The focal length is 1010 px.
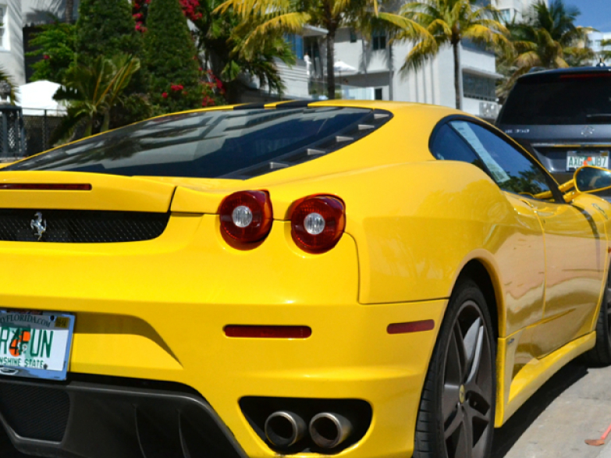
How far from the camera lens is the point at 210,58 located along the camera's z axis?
111 ft

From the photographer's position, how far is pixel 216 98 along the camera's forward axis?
31842 mm

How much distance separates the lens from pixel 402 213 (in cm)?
320

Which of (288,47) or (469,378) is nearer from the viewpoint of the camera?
(469,378)

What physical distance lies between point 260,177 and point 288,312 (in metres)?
0.55

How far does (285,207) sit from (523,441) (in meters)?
2.10

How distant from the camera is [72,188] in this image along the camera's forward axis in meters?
3.17

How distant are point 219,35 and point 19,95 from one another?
818 centimetres

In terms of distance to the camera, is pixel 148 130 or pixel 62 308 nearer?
pixel 62 308

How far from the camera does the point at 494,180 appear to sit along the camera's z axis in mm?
4270

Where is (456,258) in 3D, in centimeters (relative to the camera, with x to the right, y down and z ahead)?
(50, 10, 340)

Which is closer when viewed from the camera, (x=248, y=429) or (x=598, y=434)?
(x=248, y=429)

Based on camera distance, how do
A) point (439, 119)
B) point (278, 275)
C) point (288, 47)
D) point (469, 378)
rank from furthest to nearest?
point (288, 47) → point (439, 119) → point (469, 378) → point (278, 275)

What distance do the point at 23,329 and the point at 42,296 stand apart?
0.14 meters

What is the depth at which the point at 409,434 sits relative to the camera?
10.3 feet

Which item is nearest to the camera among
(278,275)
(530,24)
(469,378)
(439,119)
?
(278,275)

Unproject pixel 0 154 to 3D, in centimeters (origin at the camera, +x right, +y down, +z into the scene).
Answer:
(-709, -173, 2297)

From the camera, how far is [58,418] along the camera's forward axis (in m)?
3.16

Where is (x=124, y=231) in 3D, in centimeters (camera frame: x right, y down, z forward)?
(-57, 1, 313)

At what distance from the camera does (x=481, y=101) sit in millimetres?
63240

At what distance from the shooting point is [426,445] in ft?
10.6

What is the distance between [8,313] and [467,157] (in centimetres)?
201

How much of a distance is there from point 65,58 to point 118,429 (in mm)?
30129
